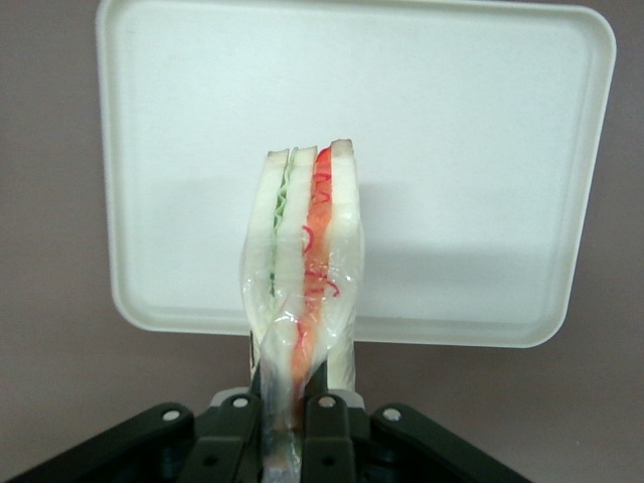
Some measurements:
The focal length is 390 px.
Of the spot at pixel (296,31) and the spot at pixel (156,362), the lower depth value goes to the spot at pixel (296,31).
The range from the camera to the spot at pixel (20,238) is 32.3 cm.
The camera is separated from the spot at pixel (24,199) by 31.7 cm.
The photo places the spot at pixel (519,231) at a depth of 32.2 cm.
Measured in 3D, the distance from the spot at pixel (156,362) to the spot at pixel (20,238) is 15.3 cm.
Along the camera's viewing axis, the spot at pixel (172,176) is 31.2 cm out.
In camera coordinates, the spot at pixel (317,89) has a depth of 29.9 cm.
